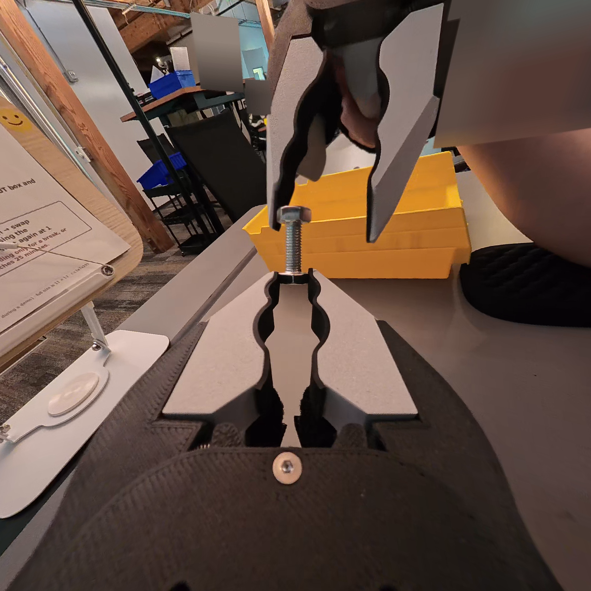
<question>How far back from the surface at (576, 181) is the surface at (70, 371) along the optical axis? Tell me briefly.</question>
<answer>16.8 centimetres.</answer>
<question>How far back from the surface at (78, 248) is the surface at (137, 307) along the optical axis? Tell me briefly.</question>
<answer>177.1 centimetres.</answer>
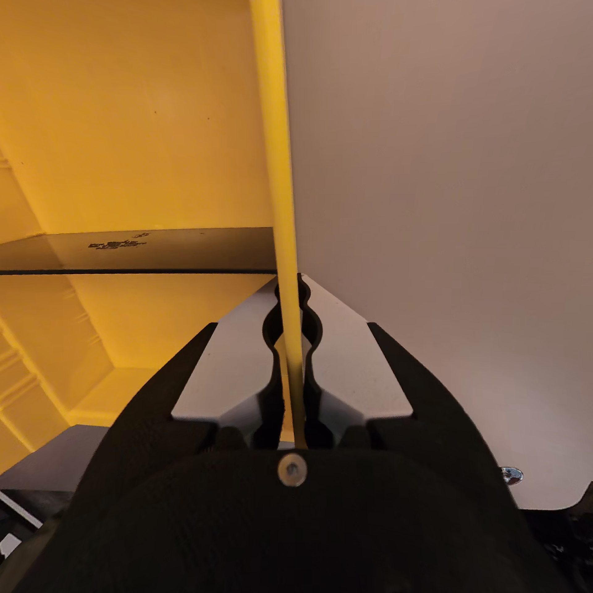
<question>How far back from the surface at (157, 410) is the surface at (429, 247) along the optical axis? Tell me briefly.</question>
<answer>9.5 centimetres.</answer>
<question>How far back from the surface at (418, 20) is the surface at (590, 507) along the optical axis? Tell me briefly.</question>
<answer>114.5 centimetres.</answer>
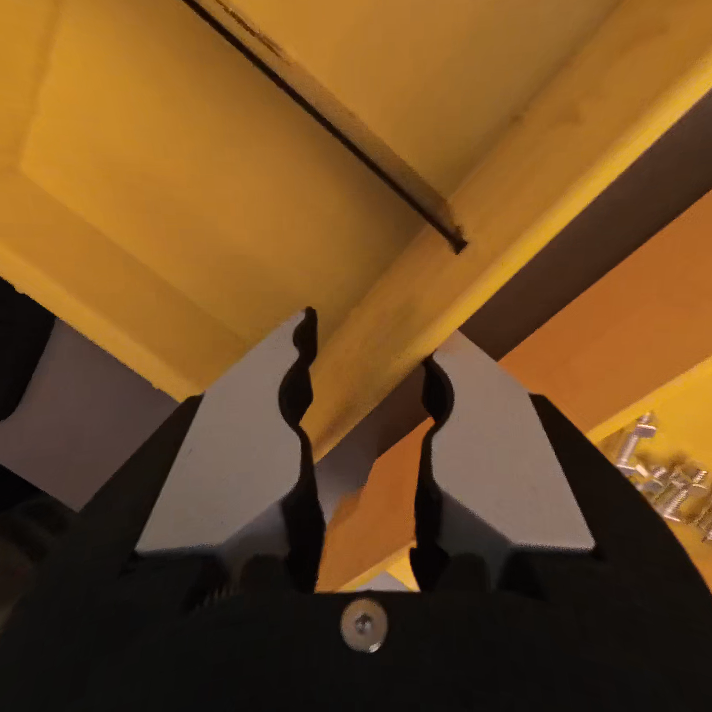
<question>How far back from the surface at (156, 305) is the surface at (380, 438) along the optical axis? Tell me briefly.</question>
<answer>3.6 centimetres.</answer>
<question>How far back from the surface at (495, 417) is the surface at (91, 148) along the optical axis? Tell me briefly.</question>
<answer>11.9 centimetres.</answer>
